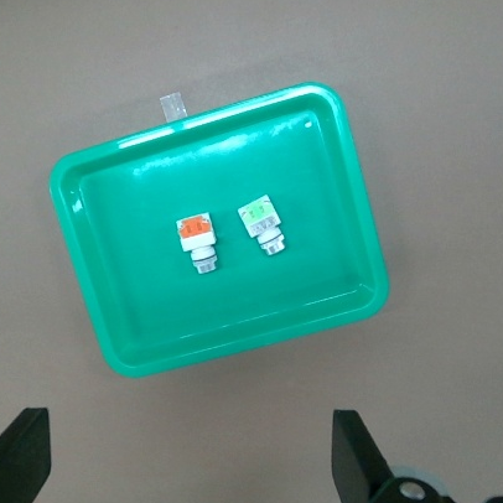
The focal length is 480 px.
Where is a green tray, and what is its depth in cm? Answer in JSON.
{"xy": [162, 315], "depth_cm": 56.8}
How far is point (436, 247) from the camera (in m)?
0.542
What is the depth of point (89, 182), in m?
0.553
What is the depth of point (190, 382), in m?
0.577
